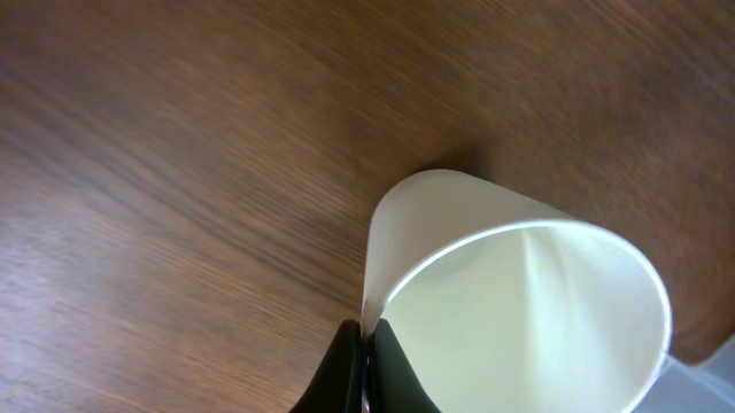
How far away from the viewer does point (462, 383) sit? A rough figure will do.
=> 13 cm
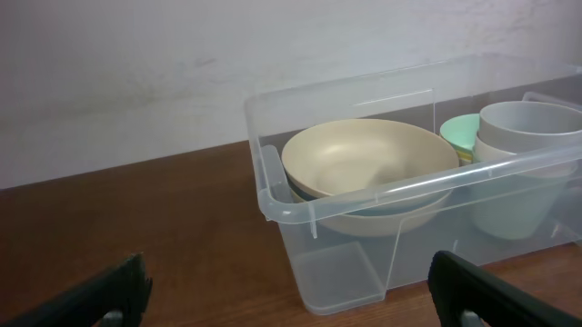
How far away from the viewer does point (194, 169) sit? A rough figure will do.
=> 54 cm
